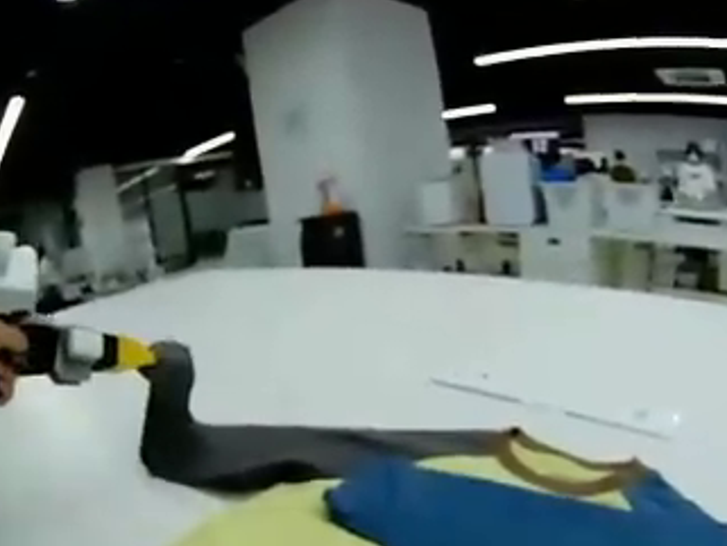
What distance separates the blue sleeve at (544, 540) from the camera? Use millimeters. 261 mm
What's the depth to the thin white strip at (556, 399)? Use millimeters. 477 mm
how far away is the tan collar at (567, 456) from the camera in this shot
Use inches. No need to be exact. 14 in
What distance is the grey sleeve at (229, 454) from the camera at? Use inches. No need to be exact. 16 in
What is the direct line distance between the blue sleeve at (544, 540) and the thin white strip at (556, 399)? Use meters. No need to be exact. 0.24 m
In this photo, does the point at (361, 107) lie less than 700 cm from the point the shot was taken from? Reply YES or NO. YES
